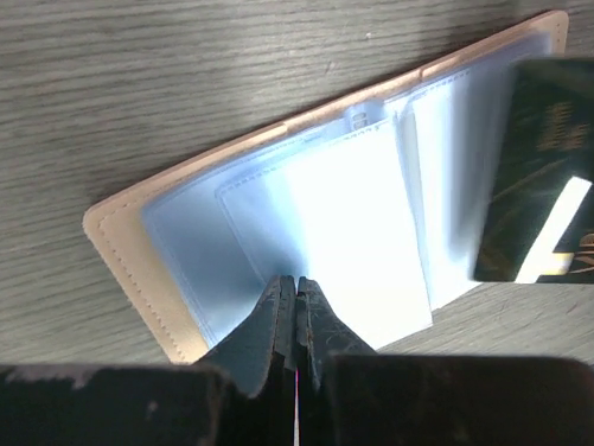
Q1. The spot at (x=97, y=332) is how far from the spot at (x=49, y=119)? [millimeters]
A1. 65 mm

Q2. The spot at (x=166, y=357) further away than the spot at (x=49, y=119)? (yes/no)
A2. yes

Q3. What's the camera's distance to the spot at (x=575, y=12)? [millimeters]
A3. 152 mm

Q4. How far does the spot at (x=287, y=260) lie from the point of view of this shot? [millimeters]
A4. 147 mm

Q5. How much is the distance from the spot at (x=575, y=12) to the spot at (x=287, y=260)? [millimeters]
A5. 126 mm

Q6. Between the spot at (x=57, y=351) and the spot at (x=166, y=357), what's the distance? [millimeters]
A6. 33 mm

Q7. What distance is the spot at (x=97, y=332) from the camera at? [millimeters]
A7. 138 mm

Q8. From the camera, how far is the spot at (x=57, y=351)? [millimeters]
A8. 136 mm

